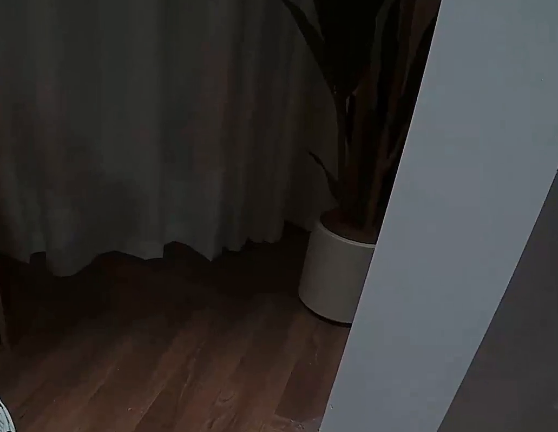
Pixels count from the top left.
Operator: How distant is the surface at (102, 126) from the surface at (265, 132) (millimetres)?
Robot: Somewhere around 412 millimetres.
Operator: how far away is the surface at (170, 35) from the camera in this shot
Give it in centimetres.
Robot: About 116.0 centimetres.
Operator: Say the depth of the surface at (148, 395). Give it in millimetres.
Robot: That's 922 millimetres.
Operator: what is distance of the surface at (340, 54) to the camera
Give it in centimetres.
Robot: Looks like 110.7 centimetres.
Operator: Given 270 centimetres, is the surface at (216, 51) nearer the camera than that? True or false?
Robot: True
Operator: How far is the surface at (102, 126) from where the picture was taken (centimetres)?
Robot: It's 119.1 centimetres away.
